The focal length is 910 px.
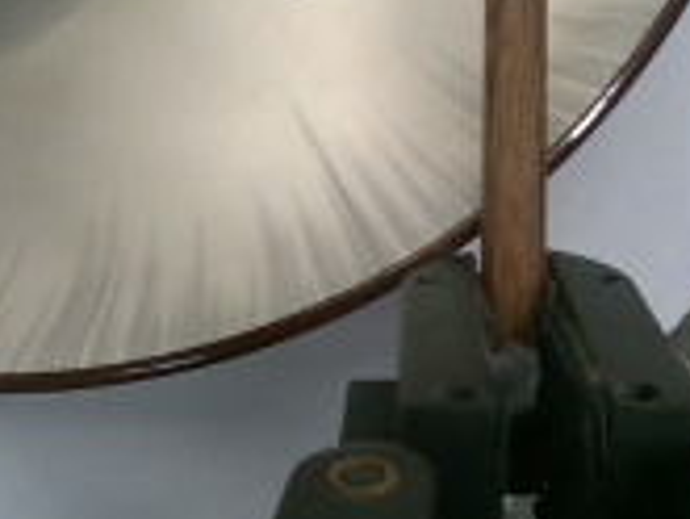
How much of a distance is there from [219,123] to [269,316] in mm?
32

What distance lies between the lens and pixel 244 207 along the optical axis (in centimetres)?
12.3

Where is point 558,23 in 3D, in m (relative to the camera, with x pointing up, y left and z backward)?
(0.031, -0.028, -0.117)

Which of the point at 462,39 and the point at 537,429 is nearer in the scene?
the point at 537,429

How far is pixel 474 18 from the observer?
0.410 feet

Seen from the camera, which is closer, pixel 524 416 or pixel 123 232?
pixel 524 416

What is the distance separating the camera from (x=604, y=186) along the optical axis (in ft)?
0.445

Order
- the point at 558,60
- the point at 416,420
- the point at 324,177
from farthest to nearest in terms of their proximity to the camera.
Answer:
1. the point at 324,177
2. the point at 558,60
3. the point at 416,420

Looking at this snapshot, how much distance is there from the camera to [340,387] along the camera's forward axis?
0.135 m

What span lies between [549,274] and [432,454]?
0.098 feet

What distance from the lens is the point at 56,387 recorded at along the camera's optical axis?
0.106 metres

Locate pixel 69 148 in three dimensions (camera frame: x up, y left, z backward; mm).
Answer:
(15, 37, -128)

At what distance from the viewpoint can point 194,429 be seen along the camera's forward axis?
0.448ft

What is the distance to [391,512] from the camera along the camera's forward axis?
6.6 centimetres

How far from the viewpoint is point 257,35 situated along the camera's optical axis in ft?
0.422

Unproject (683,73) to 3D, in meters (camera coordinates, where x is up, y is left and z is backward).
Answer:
(0.028, -0.052, -0.135)

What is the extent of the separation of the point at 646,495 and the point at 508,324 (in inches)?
0.99

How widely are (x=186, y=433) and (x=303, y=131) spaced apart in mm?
48

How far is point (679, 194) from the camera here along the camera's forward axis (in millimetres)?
135

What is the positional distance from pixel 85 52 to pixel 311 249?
0.044m

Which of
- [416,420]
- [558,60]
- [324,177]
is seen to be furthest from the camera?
[324,177]

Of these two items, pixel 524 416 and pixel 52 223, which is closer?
pixel 524 416

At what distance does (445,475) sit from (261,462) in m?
0.065
